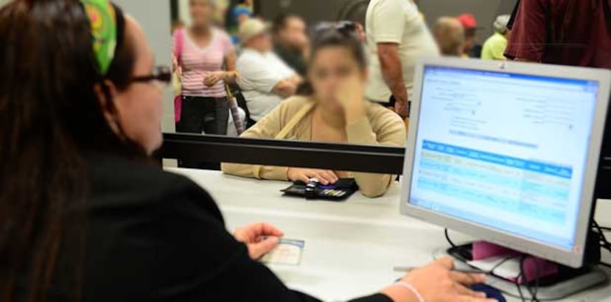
Range to the black-framed eyeglasses at pixel (155,76), in m?

The depth is 1.58 metres.

the depth at the black wallet at pixel (323,190), in m?

The black wallet at pixel (323,190) sits about 2.29 metres away.

Which would the camera see as farther away: the id card at pixel (285,253) or point (267,18)?

Point (267,18) is further.

Ranking point (291,31) and point (46,80) by distance from the camera, which comes out farther?

That's point (291,31).

Please tell me the depth of point (239,141) as seen from the camera. In m, please.

Roughly 2.26 metres from the viewpoint.

How far apart, point to point, are the black wallet at pixel (323,190) and the id card at pixel (285,253), in m?

That's roughly 0.37 metres.

